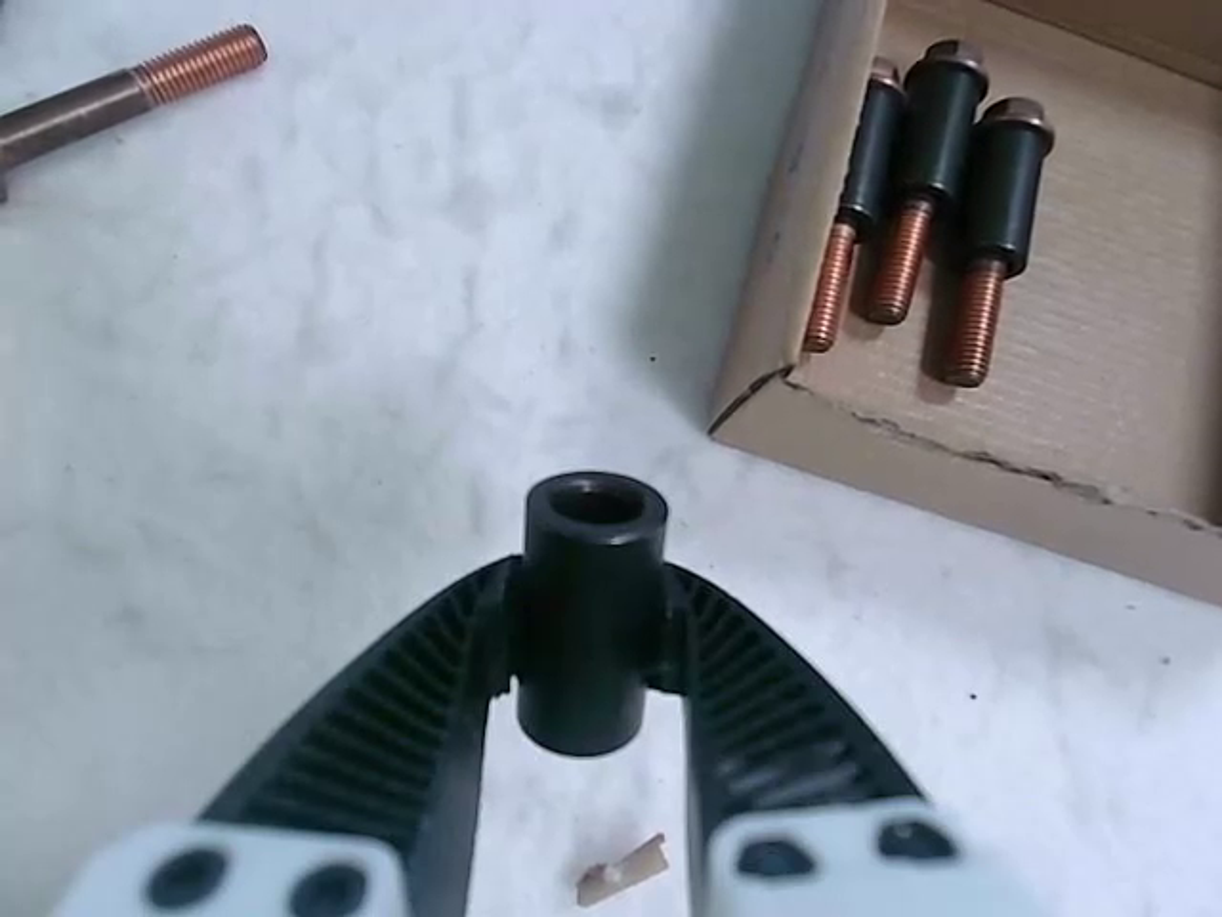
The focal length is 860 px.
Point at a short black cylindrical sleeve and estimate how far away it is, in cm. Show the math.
Pixel: (590, 669)
Edges: (585, 755), (591, 473)
Span in pixels = √((591 − 585)² + (755 − 473)²) = 282 px
Actual span ≈ 4.2 cm
Depth = focal length × actual span / span in pixels = 860 × 4.2 / 282 = 12.8 cm
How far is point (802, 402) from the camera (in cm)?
16.2
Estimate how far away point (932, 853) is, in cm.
7.5
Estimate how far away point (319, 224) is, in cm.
20.0
